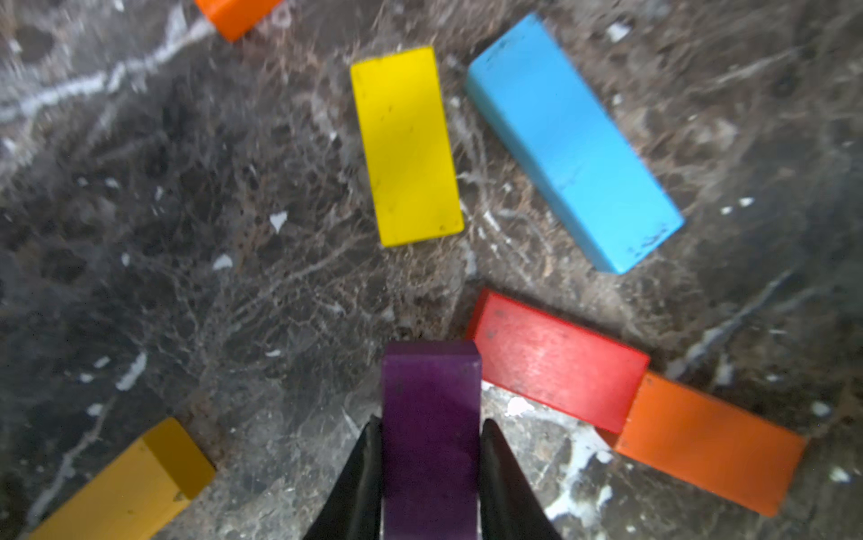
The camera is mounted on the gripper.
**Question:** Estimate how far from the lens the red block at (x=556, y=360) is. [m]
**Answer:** 0.107m

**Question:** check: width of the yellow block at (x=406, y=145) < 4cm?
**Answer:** yes

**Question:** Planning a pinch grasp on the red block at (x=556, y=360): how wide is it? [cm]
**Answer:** 2.9cm

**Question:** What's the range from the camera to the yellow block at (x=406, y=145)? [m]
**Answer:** 0.106m

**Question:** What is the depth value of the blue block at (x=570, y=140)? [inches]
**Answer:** 4.1in

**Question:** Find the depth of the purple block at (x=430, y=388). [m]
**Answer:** 0.086m

